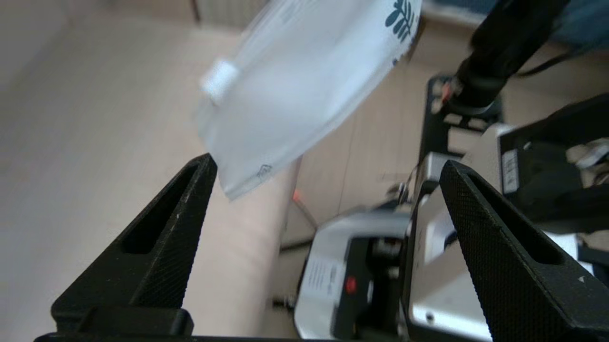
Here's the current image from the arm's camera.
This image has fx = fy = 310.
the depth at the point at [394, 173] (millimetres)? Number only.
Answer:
1218
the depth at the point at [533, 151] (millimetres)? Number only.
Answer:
263
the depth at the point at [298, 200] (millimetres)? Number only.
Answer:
1122
